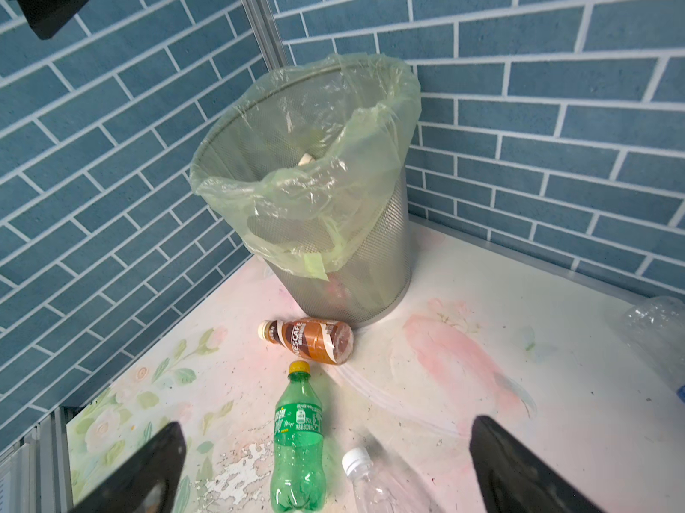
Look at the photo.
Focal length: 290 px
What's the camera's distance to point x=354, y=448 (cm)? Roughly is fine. Approx. 36 centimetres.
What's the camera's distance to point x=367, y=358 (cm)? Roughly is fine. Approx. 43 centimetres.
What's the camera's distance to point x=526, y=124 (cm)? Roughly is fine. Approx. 38 centimetres.
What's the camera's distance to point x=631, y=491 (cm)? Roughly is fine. Approx. 28 centimetres.
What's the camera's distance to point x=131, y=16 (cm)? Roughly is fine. Approx. 43 centimetres.
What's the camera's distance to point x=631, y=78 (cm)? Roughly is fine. Approx. 30 centimetres.
